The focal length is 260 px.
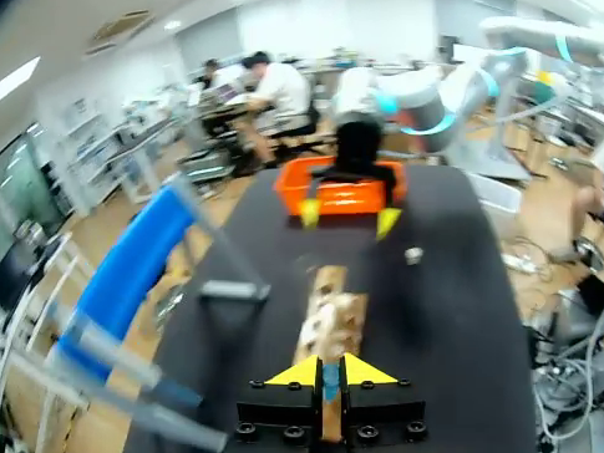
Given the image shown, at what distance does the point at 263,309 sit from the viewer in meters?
0.472

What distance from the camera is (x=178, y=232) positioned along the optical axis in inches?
13.54

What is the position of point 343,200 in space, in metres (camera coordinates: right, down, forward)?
(0.094, -0.060, 0.607)

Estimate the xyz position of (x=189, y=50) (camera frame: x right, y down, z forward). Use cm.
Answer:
(-266.9, -413.3, 472.4)

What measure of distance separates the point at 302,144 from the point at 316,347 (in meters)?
2.611

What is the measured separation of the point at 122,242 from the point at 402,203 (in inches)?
23.47

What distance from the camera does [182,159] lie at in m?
2.881

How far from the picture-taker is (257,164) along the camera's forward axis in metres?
2.784

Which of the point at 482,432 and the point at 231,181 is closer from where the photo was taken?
the point at 482,432

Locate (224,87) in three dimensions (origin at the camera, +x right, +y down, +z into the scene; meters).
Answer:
(-0.830, -1.467, 2.423)

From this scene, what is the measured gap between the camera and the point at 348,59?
131.53 inches

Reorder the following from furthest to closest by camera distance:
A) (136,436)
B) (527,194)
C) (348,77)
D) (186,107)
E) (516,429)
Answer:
(186,107)
(527,194)
(348,77)
(136,436)
(516,429)

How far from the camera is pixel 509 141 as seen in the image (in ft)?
8.064

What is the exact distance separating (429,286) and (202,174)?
269.5cm

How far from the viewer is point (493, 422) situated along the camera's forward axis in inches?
8.63

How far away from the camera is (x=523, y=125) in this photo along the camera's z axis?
111.99 inches

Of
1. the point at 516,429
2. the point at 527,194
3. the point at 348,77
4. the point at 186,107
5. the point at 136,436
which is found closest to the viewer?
the point at 516,429

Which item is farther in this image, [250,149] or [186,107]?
[250,149]

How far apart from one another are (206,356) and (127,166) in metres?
4.318

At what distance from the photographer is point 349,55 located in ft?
10.929

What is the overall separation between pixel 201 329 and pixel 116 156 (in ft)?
10.175

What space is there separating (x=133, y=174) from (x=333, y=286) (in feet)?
14.631

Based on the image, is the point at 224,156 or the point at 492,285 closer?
the point at 492,285
